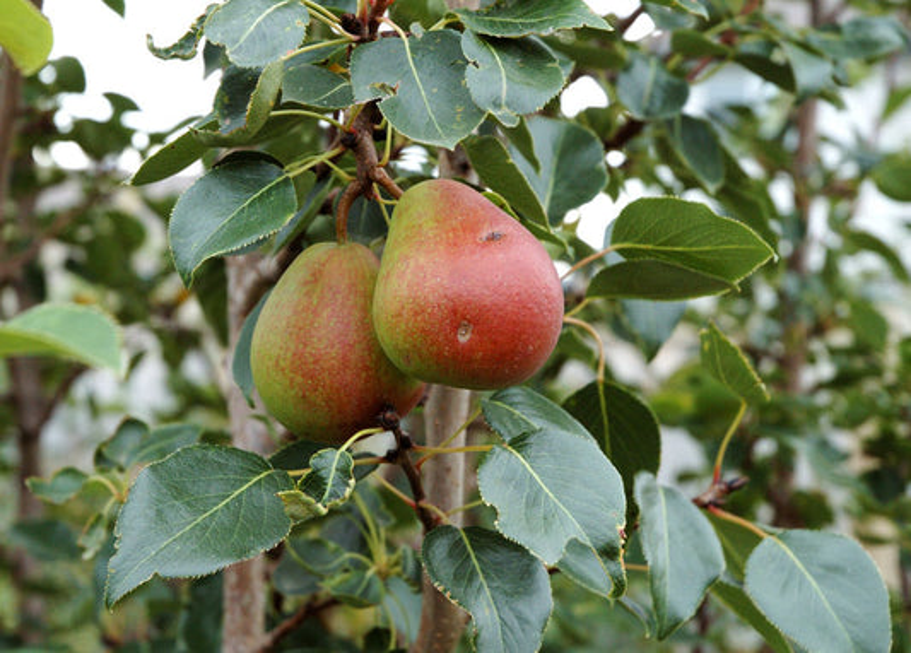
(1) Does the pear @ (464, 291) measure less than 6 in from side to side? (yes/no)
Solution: Yes
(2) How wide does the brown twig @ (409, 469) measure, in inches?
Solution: 0.2 in
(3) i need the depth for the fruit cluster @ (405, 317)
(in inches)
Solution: 17.6 in
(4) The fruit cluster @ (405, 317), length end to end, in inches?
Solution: 4.4 in
